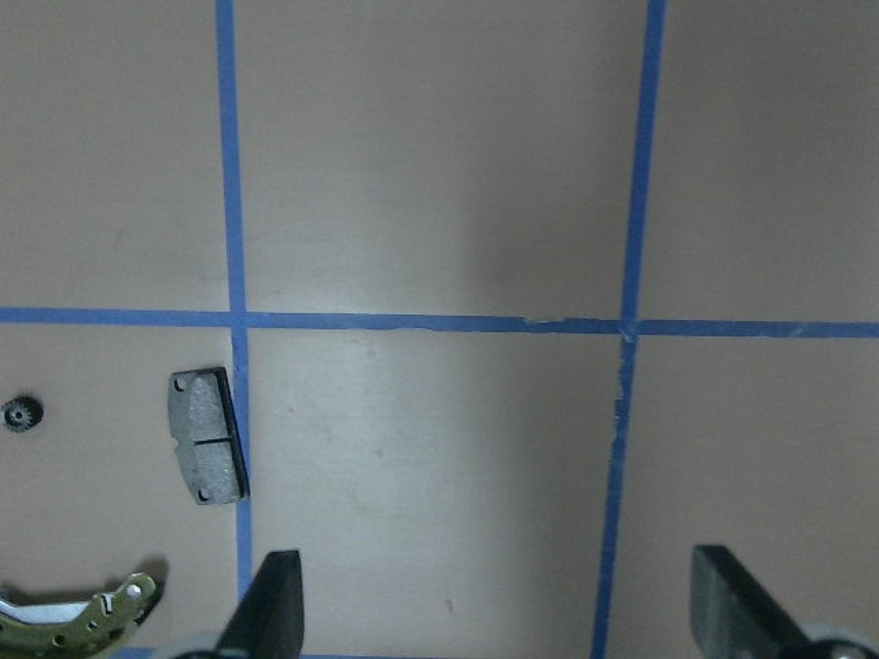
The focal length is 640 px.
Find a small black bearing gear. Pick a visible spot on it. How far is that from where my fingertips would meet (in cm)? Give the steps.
Where the fingertips would meet: pixel (492, 560), depth: about 16.0 cm
Small black bearing gear: pixel (22, 412), depth: about 39.5 cm
Forward = object depth - fingertip depth = 39.5 - 16.0 = 23.5 cm
Right of the fingertips: about -27.4 cm
Down from the fingertips: about -0.7 cm
Distance = sqrt(forward^2 + right^2 + down^2) = sqrt(23.5^2 + (-27.4)^2 + (-0.7)^2) = 36.1 cm
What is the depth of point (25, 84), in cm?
36.5
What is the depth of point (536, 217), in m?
0.378
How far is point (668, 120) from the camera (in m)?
0.367
